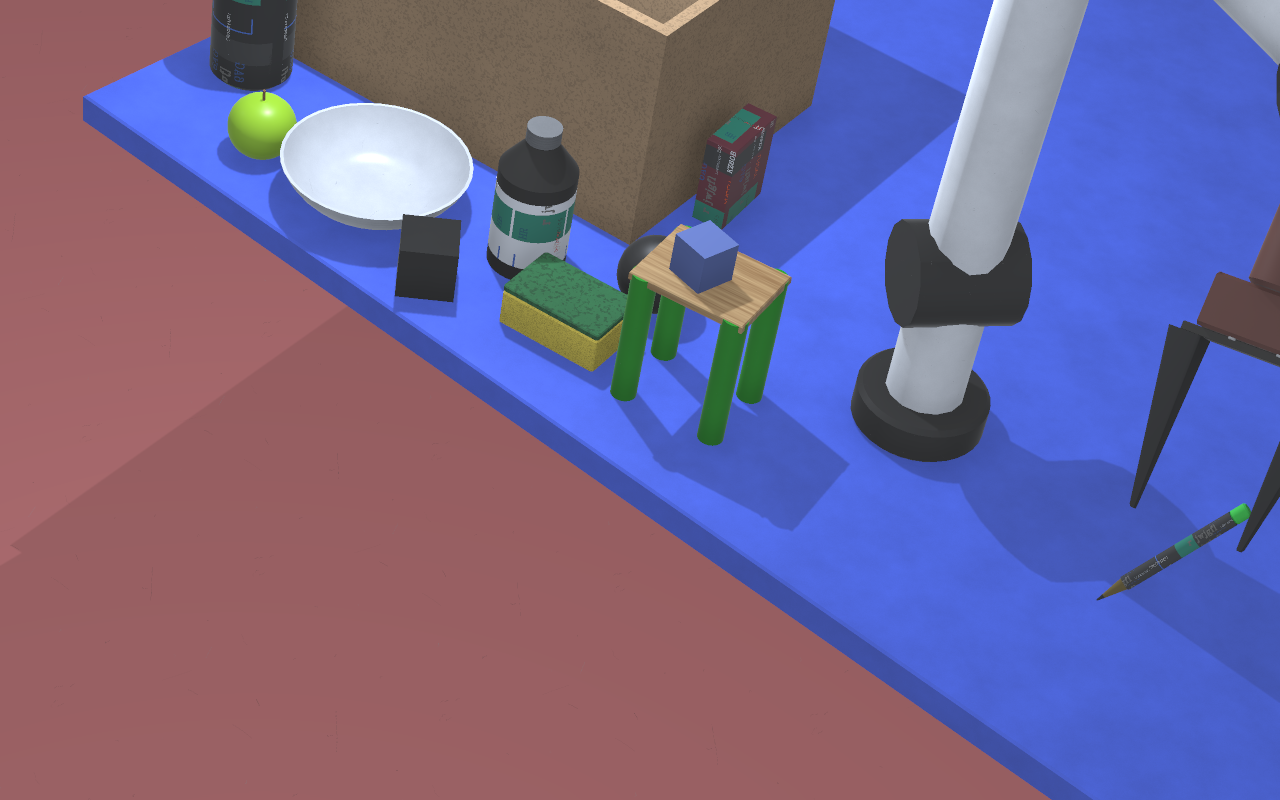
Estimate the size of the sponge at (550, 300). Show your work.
Actual size ≈ 10.3 cm
Opposite edges: (511, 279), (618, 338)
Size in the image = √((618 - 511)² + (338 - 279)²) = 122 px
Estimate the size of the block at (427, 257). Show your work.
Actual size ≈ 6.8 cm
Opposite edges: (424, 298), (432, 217)
Size in the image = √((432 - 424)² + (298 - 217)²) = 81 px
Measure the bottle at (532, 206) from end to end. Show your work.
Actual size ≈ 13.4 cm
Opposite edges: (524, 268), (546, 116)
Size in the image = √((546 - 524)² + (268 - 116)²) = 154 px
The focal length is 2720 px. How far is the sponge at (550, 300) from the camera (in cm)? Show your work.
Depth = focal length × actual size / size in the image = 2720 × 10.3 / 122 = 229.6 cm
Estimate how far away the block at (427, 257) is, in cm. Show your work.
Depth = focal length × actual size / size in the image = 2720 × 6.8 / 81 = 228.3 cm
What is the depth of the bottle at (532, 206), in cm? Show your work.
Depth = focal length × actual size / size in the image = 2720 × 13.4 / 154 = 236.7 cm
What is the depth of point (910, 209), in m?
2.472
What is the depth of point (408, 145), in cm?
240.6
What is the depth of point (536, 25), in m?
2.310
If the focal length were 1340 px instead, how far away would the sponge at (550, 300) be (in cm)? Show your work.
Depth = focal length × actual size / size in the image = 1340 × 10.3 / 122 = 113.1 cm
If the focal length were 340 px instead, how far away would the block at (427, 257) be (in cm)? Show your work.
Depth = focal length × actual size / size in the image = 340 × 6.8 / 81 = 28.5 cm
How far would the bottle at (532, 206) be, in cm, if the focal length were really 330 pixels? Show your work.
Depth = focal length × actual size / size in the image = 330 × 13.4 / 154 = 28.7 cm
